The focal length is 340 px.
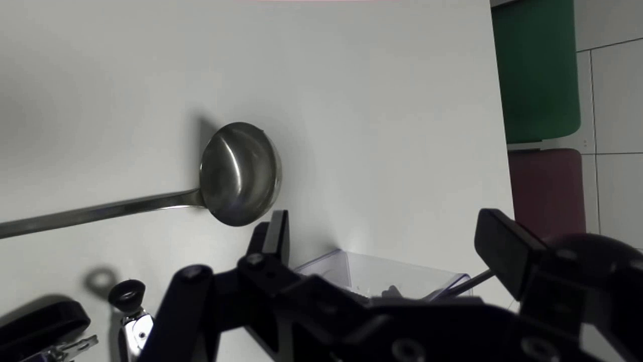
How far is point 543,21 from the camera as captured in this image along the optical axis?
1071mm

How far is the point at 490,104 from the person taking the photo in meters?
0.742

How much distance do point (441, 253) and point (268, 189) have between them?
0.434 metres

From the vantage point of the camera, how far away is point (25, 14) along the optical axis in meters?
0.239

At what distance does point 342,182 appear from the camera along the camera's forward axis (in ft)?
1.462

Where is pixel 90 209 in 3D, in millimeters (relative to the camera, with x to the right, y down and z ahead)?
(-174, 23, 264)

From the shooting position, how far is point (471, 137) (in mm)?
686

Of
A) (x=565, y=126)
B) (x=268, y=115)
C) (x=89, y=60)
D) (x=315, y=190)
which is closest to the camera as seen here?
(x=89, y=60)

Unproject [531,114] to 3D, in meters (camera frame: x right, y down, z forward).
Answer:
(0.751, -0.229, 1.201)

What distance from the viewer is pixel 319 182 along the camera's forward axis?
0.419 m

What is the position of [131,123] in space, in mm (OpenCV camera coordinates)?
(-152, -47, 283)

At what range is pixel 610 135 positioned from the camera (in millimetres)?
1287

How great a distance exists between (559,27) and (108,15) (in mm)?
1258

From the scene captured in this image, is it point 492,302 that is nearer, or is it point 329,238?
point 329,238

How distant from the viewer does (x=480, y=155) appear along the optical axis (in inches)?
28.14

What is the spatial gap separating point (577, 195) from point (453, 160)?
0.872 meters

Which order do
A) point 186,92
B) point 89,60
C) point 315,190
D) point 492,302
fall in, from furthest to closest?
point 492,302, point 315,190, point 186,92, point 89,60

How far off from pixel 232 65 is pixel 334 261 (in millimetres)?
253

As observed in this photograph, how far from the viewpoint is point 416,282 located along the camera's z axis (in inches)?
13.46

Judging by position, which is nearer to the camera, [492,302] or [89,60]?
[89,60]

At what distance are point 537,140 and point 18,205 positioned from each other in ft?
4.558

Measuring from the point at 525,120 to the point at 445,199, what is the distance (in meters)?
0.819

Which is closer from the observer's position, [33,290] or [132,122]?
[33,290]
